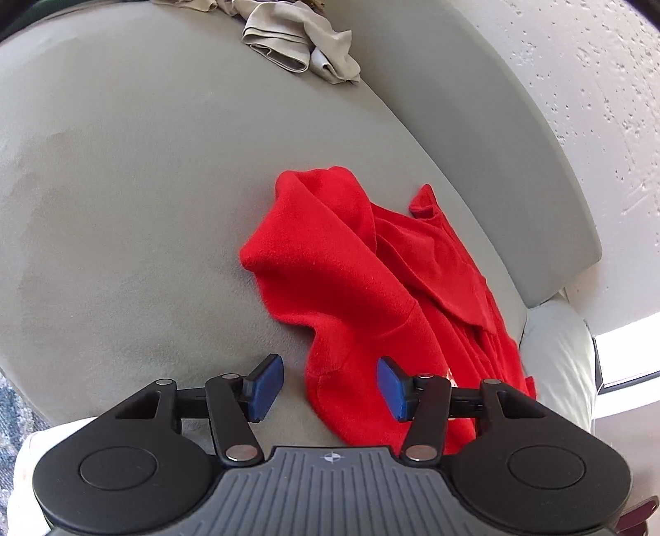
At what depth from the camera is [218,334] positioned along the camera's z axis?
147mm

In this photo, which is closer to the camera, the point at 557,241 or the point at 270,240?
the point at 270,240

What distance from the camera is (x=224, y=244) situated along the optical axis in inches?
6.63

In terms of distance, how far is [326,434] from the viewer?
165mm

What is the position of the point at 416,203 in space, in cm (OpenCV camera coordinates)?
(10.2, -10.4, 35.8)

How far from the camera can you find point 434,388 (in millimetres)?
92

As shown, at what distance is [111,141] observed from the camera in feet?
0.429

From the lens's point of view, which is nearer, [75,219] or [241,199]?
[75,219]

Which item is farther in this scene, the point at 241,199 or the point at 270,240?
the point at 241,199

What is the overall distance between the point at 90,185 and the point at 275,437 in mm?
167

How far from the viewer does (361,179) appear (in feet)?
0.994

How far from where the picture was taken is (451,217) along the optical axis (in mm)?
432

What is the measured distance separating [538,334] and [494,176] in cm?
32.9

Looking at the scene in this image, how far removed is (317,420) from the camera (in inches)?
6.51

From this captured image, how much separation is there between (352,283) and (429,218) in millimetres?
224

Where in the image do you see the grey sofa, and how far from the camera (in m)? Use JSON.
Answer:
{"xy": [123, 206], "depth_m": 0.129}

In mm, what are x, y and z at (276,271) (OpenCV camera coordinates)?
(-30, -9, 158)

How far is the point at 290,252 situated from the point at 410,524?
5.21 inches
